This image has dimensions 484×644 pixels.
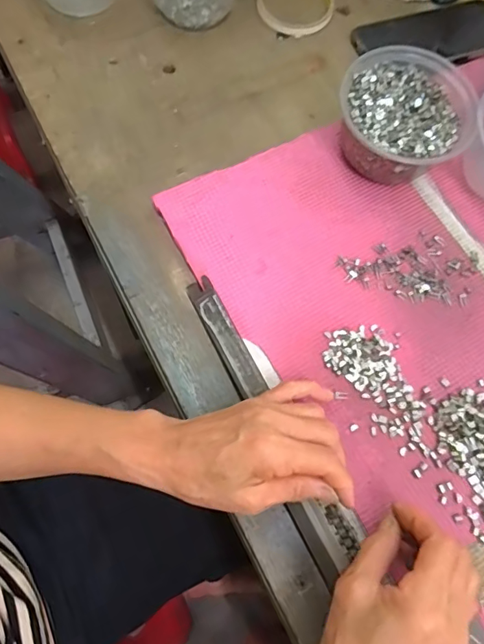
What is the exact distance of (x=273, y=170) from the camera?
1.426 feet

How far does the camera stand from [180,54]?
18.87 inches

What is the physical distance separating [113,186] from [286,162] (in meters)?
0.160

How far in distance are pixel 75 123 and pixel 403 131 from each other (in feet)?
0.966

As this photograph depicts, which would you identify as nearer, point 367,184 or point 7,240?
point 367,184

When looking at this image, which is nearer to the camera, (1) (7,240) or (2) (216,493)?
(2) (216,493)

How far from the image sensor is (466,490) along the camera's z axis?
35.6 cm

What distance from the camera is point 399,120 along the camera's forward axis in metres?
0.406

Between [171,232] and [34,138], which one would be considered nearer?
[171,232]

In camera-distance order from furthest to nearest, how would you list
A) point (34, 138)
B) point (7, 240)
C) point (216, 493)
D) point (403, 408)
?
point (34, 138) → point (7, 240) → point (403, 408) → point (216, 493)

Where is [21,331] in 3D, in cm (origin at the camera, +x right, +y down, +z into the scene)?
(-31.8, 1.3, 66.8)

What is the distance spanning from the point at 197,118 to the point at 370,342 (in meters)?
0.270

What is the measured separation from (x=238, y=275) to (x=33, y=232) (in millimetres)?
773

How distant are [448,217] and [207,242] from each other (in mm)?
221

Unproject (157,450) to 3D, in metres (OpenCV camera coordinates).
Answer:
(-0.056, 0.085, 0.306)

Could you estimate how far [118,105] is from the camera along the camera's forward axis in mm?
450

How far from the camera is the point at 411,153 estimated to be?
0.385 meters

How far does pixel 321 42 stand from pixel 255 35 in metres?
0.070

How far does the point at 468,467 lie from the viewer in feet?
1.184

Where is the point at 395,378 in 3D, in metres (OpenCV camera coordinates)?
(0.122, 0.045, 0.379)

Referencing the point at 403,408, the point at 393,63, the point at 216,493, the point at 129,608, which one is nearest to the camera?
the point at 216,493

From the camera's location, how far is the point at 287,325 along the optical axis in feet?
1.269

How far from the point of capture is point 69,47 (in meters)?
0.466
